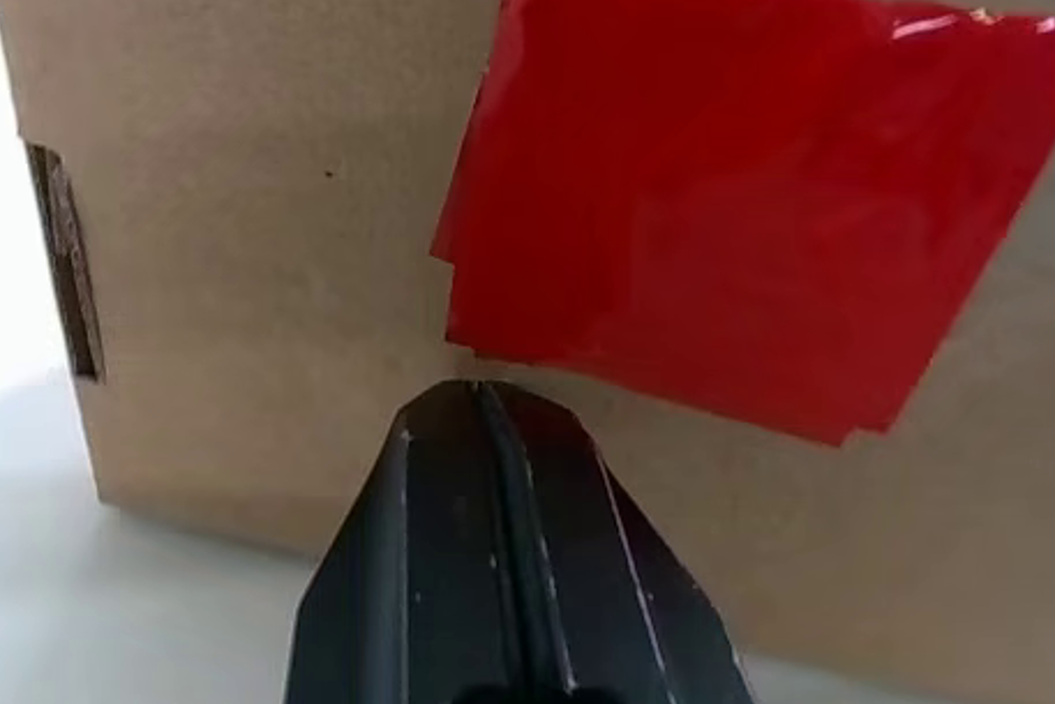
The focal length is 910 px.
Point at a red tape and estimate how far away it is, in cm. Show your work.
Pixel: (742, 181)
Edges: (475, 108), (998, 242)
Size in the image = √((998 - 475)² + (242 - 108)²) = 540 px
Real size ≈ 4.1 cm
Distance from the camera = focal length × real size / size in the image = 910 × 4.1 / 540 = 6.9 cm
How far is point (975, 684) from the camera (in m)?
0.107
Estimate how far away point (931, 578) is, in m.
0.097
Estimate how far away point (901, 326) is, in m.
0.072
